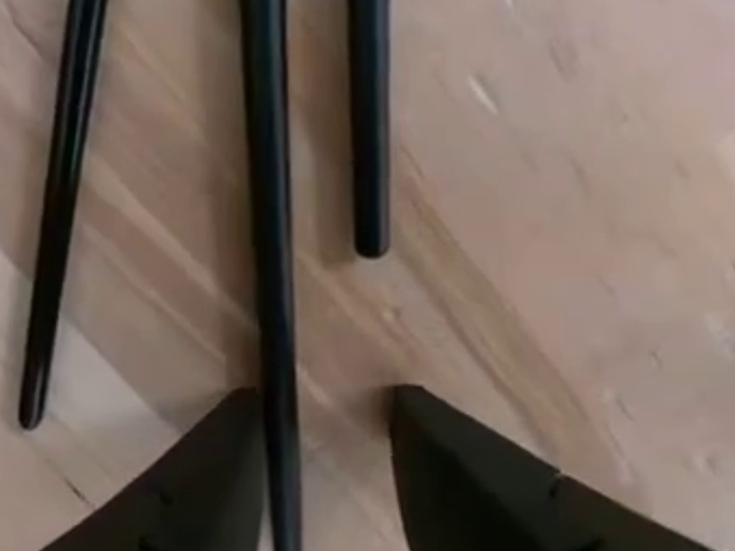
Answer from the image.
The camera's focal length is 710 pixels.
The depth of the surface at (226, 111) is 9 cm.
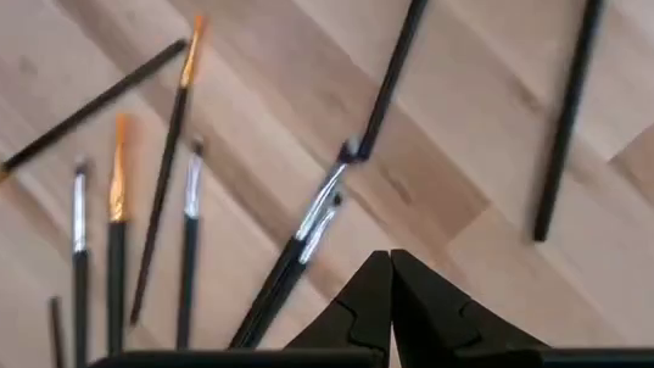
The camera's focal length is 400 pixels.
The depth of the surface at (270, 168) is 19 cm.
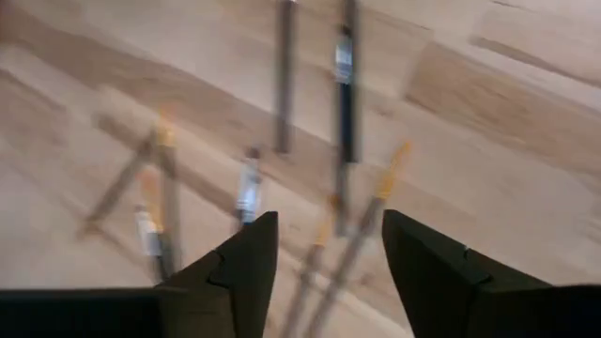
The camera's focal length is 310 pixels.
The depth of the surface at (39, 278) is 35 cm.
